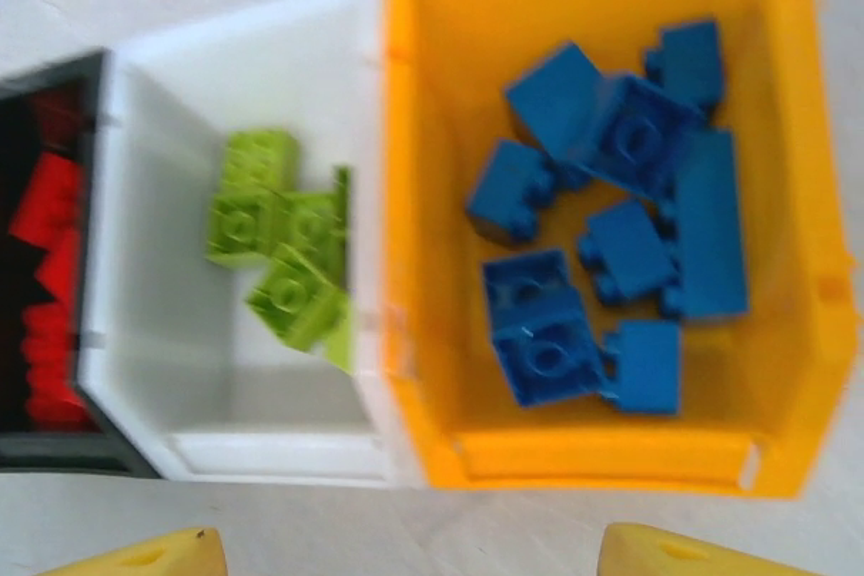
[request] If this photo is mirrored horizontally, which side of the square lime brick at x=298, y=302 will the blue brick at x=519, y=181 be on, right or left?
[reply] Left.
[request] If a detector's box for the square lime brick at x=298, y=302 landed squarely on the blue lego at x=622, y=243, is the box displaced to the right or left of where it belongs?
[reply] Right.
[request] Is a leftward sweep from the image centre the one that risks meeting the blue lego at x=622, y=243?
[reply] No.
